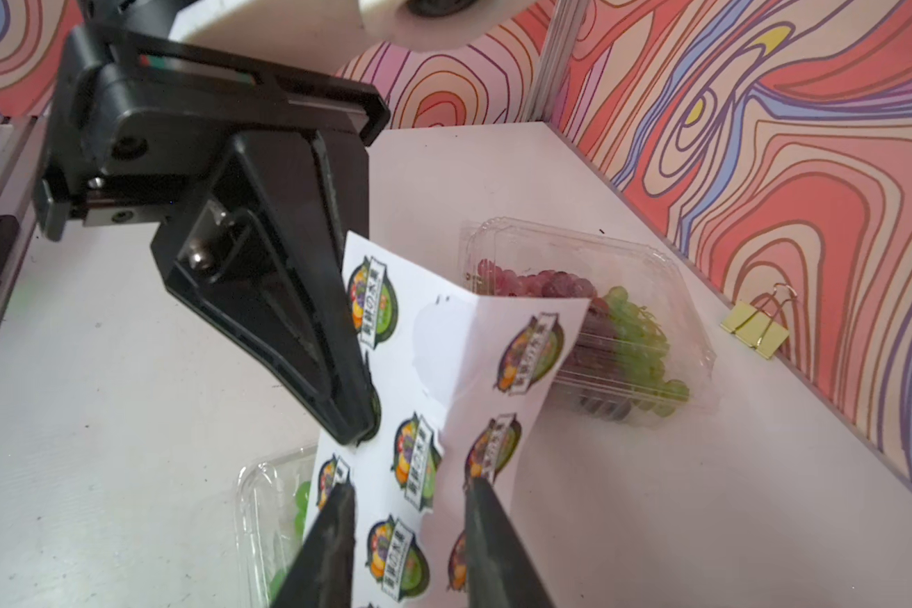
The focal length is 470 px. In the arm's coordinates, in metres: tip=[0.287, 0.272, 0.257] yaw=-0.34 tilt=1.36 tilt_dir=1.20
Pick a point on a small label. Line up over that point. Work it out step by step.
Small label: at (402, 536)
Where the gripper would land: (383, 591)
Offset right in the picture ≈ 0.003 m
Offset up in the picture ≈ 0.007 m
Picture right, in the arm's axes = (cos(yaw), sin(yaw)) = (cos(-0.34), sin(-0.34)) = (0.943, -0.333)
Picture up, in the arm's axes = (-sin(yaw), cos(yaw)) = (0.333, 0.943)
Move = offset right × picture right + offset up × picture up = 0.003 × (0.943, -0.333) + 0.007 × (0.333, 0.943) = (0.005, 0.006) m
Target = tip + move = (0.287, 0.272) + (0.005, 0.006) = (0.292, 0.278) m
Distance to move = √(0.005² + 0.006²) = 0.008 m
Lined up to begin with (within 0.02 m)? 0.008 < 0.02, so yes
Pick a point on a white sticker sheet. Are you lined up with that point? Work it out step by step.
White sticker sheet: at (461, 353)
Where the gripper would land: (383, 591)
Offset right in the picture ≈ 0.008 m
Offset up in the picture ≈ 0.026 m
Picture right, in the arm's axes = (cos(yaw), sin(yaw)) = (cos(-0.34), sin(-0.34)) = (0.943, -0.333)
Picture up, in the arm's axes = (-sin(yaw), cos(yaw)) = (0.333, 0.943)
Move = offset right × picture right + offset up × picture up = 0.008 × (0.943, -0.333) + 0.026 × (0.333, 0.943) = (0.016, 0.022) m
Target = tip + move = (0.287, 0.272) + (0.016, 0.022) = (0.303, 0.294) m
Distance to move = √(0.016² + 0.022²) = 0.027 m
Lined up (within 0.02 m)? 0.027 ≥ 0.02, so no
